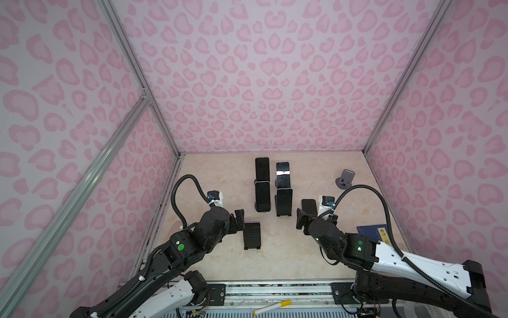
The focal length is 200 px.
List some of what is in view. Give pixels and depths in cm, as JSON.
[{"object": "front left purple phone", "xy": [251, 232], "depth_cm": 80.4}, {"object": "diagonal aluminium frame bar", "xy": [143, 101], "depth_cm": 89.2}]
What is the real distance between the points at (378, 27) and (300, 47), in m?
0.303
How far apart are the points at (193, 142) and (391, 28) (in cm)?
108.3
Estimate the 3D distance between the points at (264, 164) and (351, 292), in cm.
63.3
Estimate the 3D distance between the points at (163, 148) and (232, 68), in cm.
58.8
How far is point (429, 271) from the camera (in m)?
0.447
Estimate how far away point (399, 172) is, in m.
1.000
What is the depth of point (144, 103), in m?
0.884
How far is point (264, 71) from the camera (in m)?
0.902
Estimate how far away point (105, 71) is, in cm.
71.6
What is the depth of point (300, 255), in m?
0.849
